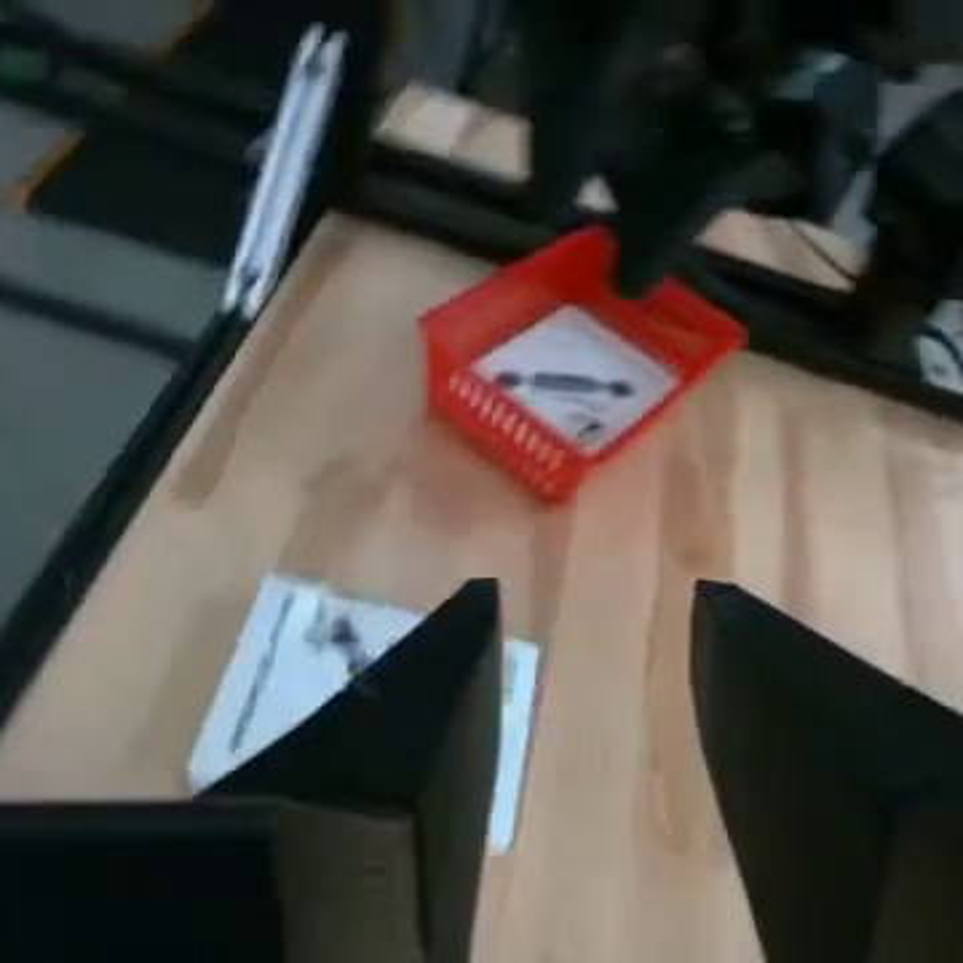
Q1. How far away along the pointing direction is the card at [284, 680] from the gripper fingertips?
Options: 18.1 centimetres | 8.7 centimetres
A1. 18.1 centimetres

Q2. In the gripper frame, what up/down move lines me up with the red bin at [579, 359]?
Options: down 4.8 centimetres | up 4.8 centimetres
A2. down 4.8 centimetres

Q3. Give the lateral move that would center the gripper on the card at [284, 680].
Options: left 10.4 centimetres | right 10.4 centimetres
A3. left 10.4 centimetres

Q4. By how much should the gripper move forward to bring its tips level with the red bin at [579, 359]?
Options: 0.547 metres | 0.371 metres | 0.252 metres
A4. 0.371 metres

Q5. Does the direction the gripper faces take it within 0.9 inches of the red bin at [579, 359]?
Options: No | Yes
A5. No

